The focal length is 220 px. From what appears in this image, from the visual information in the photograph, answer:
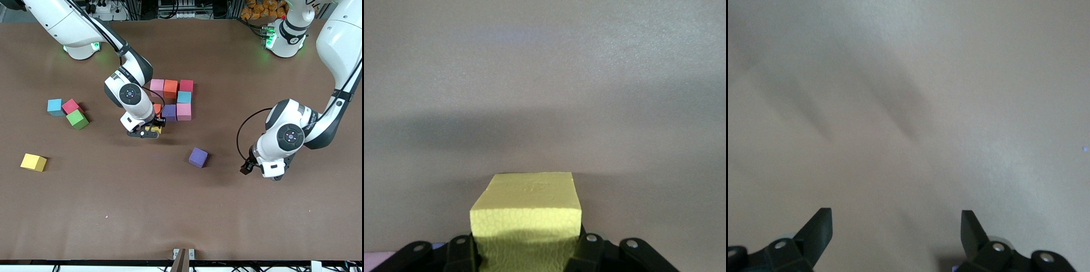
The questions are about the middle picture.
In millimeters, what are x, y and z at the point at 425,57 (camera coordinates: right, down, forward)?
(-87, -57, 157)

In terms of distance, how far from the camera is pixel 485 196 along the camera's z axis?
125 millimetres

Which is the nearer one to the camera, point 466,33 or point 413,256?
point 413,256

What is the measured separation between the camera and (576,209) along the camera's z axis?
108 millimetres

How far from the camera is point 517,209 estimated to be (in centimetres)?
10.7

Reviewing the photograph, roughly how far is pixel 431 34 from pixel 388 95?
0.057 metres

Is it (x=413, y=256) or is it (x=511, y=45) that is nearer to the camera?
(x=413, y=256)

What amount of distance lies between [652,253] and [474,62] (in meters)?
0.156

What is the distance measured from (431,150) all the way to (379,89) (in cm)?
5.9

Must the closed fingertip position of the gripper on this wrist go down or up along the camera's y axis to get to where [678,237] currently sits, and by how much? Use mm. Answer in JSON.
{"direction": "down", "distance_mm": 21}

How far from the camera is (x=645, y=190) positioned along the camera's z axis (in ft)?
0.552

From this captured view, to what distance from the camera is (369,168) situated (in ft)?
0.588

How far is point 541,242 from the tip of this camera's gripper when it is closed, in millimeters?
55

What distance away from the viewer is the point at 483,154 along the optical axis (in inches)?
6.69

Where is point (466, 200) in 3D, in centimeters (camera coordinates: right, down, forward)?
(-6.6, 5.3, 18.0)

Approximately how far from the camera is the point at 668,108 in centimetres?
15.4

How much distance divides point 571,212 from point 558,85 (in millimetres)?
88

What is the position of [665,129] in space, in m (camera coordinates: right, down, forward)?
(0.086, -0.005, 0.157)

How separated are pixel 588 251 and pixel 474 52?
0.143 metres

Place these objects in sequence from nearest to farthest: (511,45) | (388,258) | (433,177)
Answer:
(388,258) < (511,45) < (433,177)

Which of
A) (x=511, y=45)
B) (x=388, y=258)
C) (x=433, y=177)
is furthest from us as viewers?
(x=433, y=177)

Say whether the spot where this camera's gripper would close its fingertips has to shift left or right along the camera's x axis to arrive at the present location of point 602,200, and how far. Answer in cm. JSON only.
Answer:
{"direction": "right", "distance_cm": 5.5}

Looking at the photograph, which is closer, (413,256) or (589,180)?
(413,256)

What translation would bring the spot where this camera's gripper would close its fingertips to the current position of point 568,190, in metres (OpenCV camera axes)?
(0.024, -0.027, -0.031)

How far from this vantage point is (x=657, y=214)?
0.172 metres

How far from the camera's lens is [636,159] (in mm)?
163

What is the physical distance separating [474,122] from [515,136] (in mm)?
33
